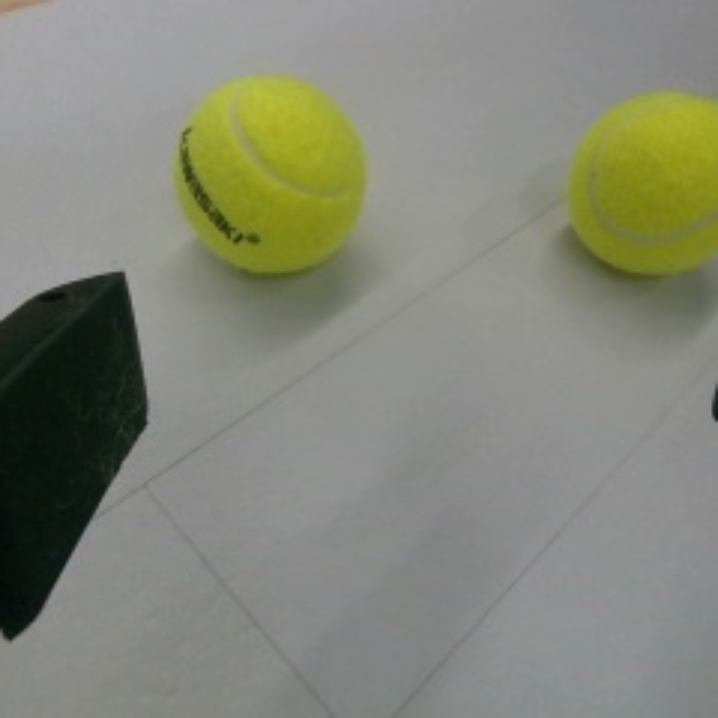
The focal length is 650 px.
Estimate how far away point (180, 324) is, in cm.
22.3
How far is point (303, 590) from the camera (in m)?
0.165
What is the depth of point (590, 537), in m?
0.183
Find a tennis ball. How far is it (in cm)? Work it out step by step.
Pixel: (665, 172)
Edges: (664, 94), (664, 273)
Size in the image = 273 - 94 = 179 px
Physical size ≈ 6.2 cm
Distance = focal length · physical size / size in the image = 650 · 6.2 / 179 = 22.5 cm
